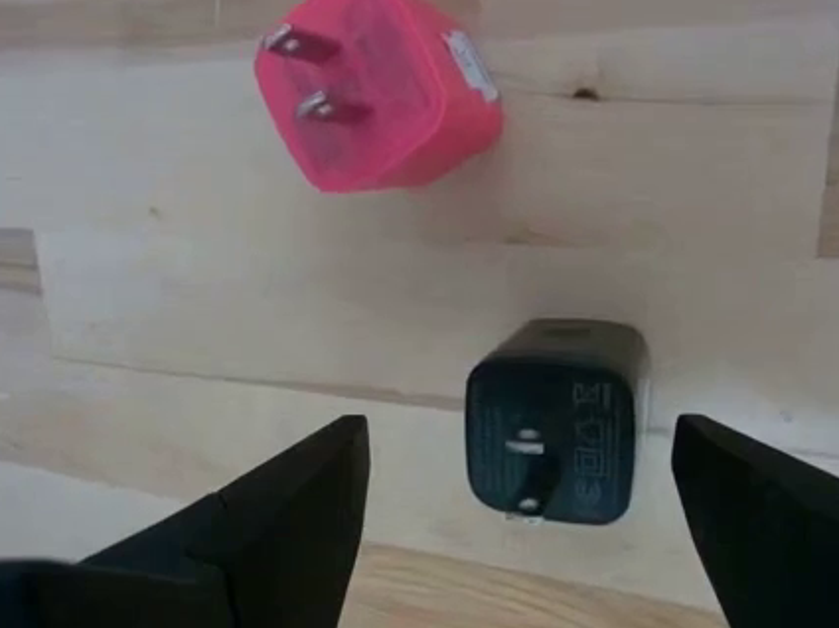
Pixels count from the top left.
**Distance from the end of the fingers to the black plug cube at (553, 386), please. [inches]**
0.5

